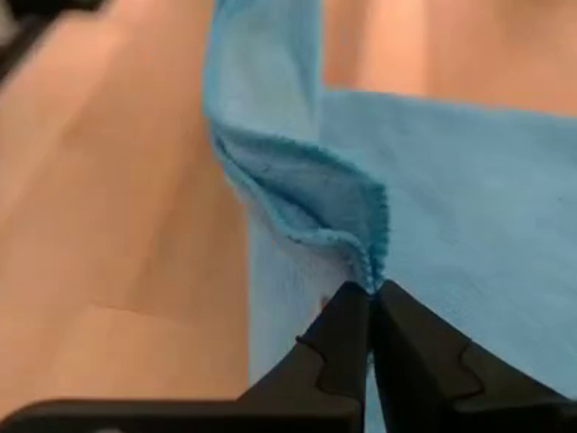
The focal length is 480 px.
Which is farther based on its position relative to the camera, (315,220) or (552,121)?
(552,121)

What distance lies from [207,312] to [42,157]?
4.44 inches

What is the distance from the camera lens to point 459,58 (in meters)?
0.299

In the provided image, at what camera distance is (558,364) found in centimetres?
18.3

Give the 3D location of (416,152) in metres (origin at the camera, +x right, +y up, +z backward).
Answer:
(0.067, 0.033, -0.246)

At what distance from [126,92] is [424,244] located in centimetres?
17.3

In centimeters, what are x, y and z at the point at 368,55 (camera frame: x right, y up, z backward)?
(5.0, 10.0, -29.4)

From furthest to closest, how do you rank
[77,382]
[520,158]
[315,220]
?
[520,158] → [77,382] → [315,220]

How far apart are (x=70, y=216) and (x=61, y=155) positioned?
0.037m

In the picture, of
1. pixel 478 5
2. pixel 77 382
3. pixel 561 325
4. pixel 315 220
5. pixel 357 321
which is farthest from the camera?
pixel 478 5

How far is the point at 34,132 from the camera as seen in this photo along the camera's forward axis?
0.781ft

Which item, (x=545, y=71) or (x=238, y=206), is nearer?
(x=238, y=206)

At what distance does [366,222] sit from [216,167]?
0.396 feet

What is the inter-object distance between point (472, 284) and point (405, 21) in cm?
20.0

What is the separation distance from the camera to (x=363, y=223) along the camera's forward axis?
0.420 feet

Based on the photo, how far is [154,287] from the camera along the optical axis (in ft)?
0.635

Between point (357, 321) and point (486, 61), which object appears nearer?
point (357, 321)

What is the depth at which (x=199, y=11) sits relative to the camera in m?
0.308

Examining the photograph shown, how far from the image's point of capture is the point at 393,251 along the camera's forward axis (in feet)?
0.687

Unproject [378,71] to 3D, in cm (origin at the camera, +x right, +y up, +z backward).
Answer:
(5.4, 8.7, -28.4)

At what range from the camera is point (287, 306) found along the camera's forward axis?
0.600 ft

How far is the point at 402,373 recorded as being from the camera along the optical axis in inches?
2.97

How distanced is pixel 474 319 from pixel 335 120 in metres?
0.124
